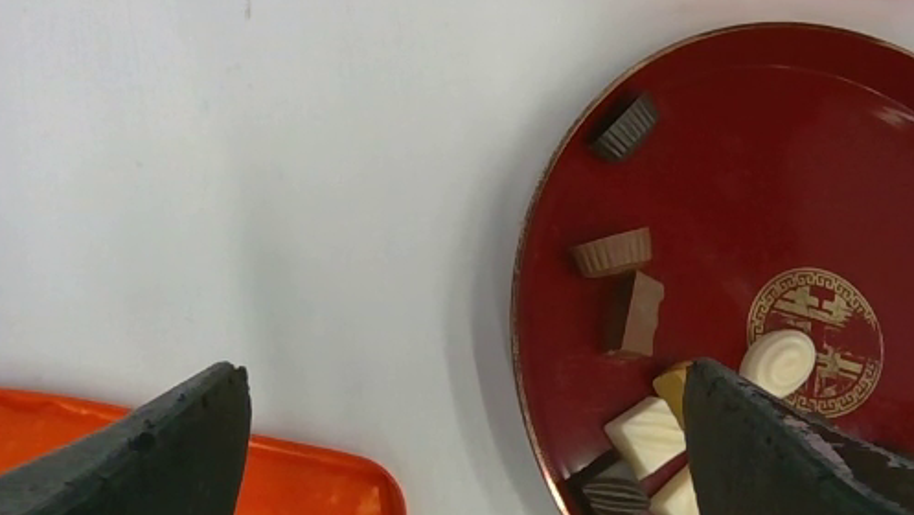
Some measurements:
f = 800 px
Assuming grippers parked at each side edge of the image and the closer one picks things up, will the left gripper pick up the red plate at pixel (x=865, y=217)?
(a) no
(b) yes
(a) no

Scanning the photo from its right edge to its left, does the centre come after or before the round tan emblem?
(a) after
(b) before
(a) after

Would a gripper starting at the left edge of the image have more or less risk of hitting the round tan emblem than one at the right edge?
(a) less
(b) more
(a) less

